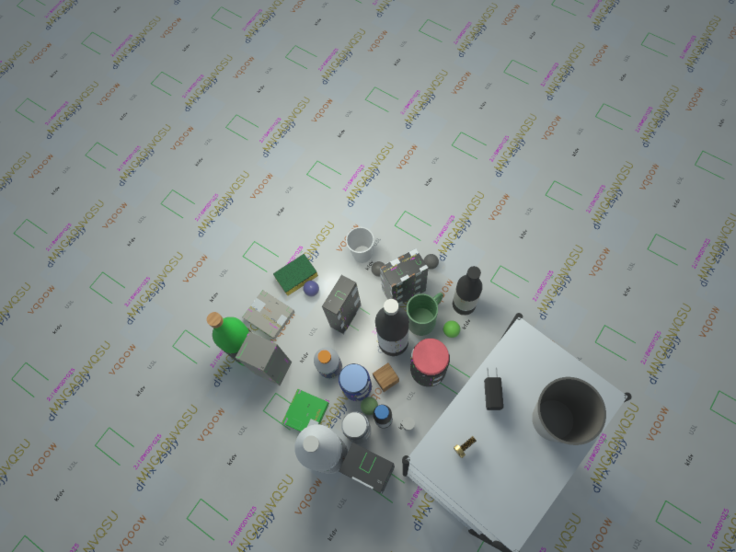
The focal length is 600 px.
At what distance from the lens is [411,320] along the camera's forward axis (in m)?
1.42

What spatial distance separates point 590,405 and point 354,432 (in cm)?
62.4

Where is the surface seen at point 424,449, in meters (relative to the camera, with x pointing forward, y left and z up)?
(0.862, -0.081, -0.249)

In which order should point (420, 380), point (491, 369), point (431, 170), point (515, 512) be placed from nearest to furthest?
1. point (515, 512)
2. point (491, 369)
3. point (420, 380)
4. point (431, 170)

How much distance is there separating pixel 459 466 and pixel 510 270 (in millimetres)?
800

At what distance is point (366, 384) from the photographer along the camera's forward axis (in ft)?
4.47

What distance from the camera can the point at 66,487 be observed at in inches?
56.40

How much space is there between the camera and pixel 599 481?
1.37m

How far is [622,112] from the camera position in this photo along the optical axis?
170.2cm

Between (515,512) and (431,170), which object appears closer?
(515,512)

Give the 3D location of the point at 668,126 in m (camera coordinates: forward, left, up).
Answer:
(1.679, -0.839, 0.417)

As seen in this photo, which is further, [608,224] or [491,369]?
[608,224]

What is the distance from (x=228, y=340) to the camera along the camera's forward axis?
1.31m

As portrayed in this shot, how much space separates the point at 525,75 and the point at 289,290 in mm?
938

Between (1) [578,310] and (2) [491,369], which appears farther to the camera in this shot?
(1) [578,310]

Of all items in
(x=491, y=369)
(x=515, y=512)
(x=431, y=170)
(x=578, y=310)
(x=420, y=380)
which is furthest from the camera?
(x=431, y=170)

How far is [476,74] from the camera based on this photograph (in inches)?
69.87

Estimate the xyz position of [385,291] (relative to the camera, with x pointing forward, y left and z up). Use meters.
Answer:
(1.503, -0.045, -0.038)

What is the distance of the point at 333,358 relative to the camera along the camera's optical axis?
1.40 meters

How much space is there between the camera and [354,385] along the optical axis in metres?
1.36

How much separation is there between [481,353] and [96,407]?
96.6cm

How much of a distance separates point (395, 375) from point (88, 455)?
767 mm

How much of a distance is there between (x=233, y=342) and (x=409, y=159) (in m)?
0.73
